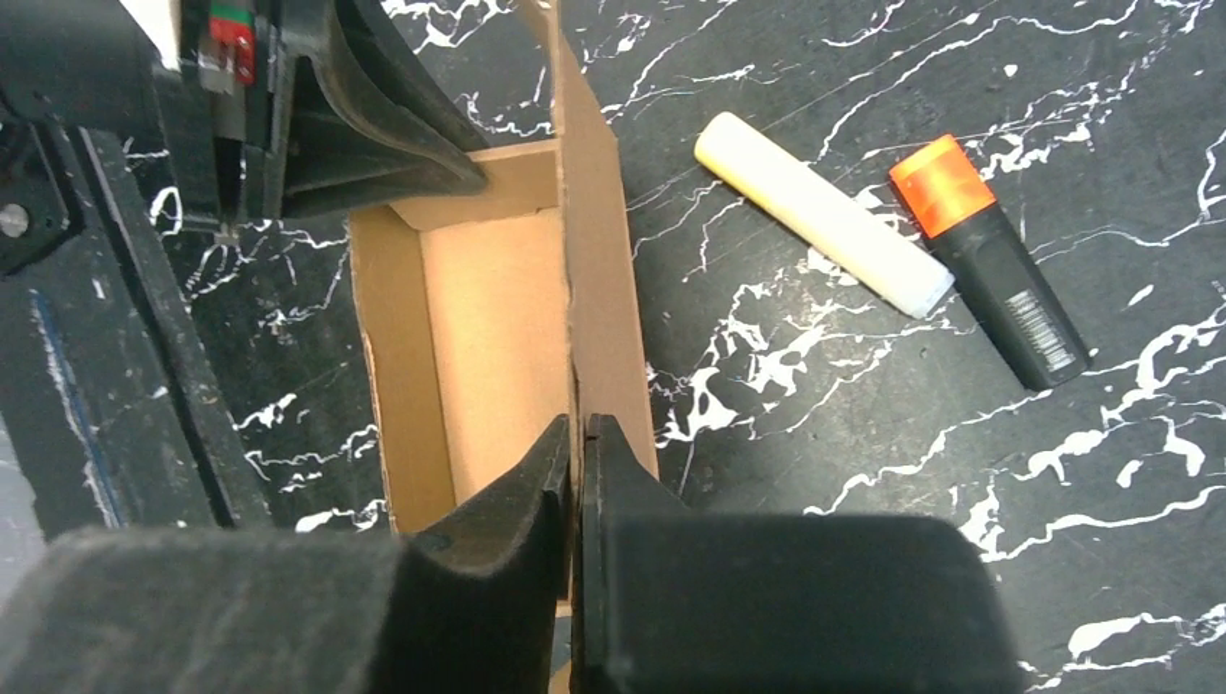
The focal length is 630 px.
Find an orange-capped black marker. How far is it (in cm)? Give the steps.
Position in the image: (972, 239)
Edge pixels: (918, 150), (1061, 382)
Apparent size = sqrt((1061 - 918)**2 + (382 - 150)**2) = 273 px
Physical size ~ 10.5 cm
Depth = focal length * physical size / apparent size = 630 * 10.5 / 273 = 24.2 cm
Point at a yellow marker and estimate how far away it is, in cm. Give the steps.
Position in the image: (746, 159)
Edge pixels: (705, 130), (939, 300)
Apparent size = sqrt((939 - 705)**2 + (300 - 130)**2) = 289 px
Physical size ~ 11.7 cm
Depth = focal length * physical size / apparent size = 630 * 11.7 / 289 = 25.5 cm
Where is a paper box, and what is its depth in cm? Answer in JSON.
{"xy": [496, 271], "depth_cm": 28.3}
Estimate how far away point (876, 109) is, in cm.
26.4
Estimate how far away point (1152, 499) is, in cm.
23.9
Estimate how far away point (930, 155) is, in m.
0.244
